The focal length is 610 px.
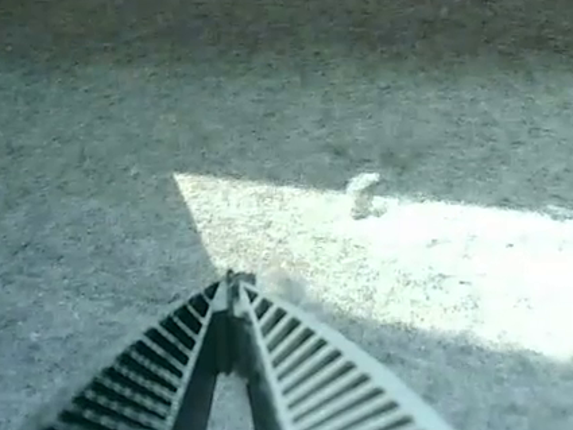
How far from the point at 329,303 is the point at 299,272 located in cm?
2.0

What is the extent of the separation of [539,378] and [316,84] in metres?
0.209

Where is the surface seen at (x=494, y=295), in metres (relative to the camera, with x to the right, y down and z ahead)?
(0.081, 0.032, 0.243)

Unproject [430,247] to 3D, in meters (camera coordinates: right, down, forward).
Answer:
(0.062, 0.014, 0.263)

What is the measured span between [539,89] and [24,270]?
0.921 ft

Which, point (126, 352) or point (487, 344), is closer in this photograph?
point (126, 352)

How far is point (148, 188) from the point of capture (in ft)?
1.013

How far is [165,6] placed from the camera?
457 mm

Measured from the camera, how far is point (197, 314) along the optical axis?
0.396 feet

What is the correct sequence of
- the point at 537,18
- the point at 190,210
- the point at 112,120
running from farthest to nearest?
the point at 537,18, the point at 112,120, the point at 190,210

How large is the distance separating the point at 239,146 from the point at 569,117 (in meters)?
0.171

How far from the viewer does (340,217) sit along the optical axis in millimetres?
281

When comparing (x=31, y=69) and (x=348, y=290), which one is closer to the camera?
(x=348, y=290)

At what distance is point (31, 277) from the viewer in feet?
0.896

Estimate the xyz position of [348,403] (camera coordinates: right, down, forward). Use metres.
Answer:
(0.009, 0.028, 0.093)

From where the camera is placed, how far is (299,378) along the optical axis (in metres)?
0.100

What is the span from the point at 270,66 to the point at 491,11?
152 millimetres

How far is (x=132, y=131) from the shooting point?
0.346 metres

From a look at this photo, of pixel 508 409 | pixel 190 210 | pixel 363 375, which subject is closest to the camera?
pixel 363 375

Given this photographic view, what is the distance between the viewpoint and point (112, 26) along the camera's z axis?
441 millimetres

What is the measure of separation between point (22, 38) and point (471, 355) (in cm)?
38.4

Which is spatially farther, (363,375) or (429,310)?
(429,310)

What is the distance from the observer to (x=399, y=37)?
390 millimetres
